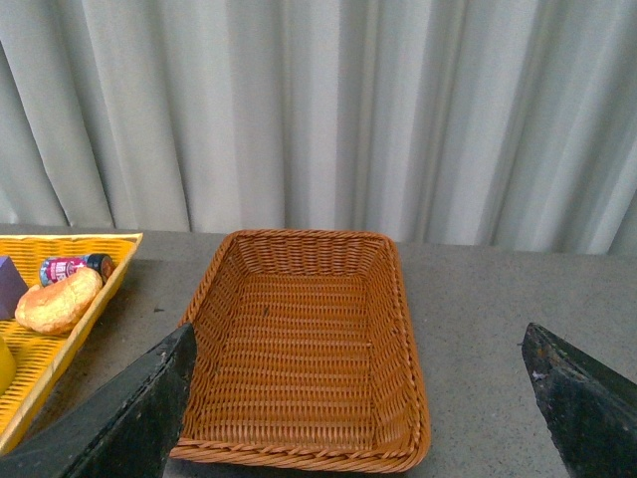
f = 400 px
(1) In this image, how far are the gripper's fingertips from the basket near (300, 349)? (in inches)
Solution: About 14.7 inches from the basket near (300, 349).
